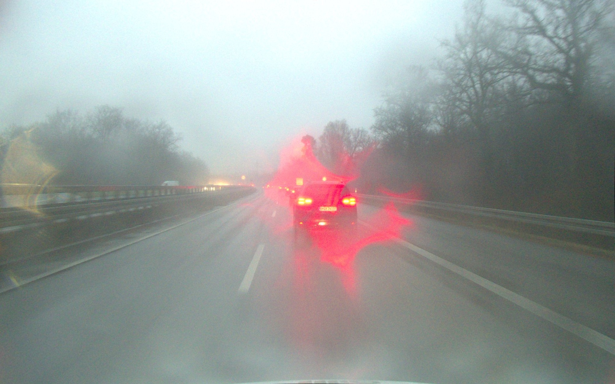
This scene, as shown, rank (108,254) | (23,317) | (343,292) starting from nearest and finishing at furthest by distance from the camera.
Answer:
(23,317)
(343,292)
(108,254)

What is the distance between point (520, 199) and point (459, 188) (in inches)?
279

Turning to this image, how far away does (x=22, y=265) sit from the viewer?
9.83 m

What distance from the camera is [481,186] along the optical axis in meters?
33.2

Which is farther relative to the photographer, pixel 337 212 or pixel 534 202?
pixel 534 202

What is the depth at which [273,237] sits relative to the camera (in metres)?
13.4

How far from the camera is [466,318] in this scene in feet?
20.4

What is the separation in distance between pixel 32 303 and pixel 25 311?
519 millimetres

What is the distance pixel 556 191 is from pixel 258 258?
16.9m

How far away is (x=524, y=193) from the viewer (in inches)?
1061

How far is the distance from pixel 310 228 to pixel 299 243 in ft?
1.52

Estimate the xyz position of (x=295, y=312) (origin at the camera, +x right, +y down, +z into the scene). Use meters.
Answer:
(-0.21, 1.45, 6.38)

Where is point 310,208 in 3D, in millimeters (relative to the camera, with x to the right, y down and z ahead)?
(-42, 489, 13536)

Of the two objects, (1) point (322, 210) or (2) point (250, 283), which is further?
(1) point (322, 210)

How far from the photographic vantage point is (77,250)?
12.0m

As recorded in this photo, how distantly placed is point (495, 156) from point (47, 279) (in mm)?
59808

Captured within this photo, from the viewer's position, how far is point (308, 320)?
6.04 m

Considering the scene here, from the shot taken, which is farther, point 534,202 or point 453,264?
point 534,202

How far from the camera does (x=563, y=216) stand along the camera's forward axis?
21305 millimetres

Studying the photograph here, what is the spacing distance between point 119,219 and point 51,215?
234 inches

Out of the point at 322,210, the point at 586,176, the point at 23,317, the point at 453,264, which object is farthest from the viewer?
the point at 586,176

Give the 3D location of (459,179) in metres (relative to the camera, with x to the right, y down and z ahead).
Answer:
(9.70, -0.61, 34.12)

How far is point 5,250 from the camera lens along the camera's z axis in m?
10.2
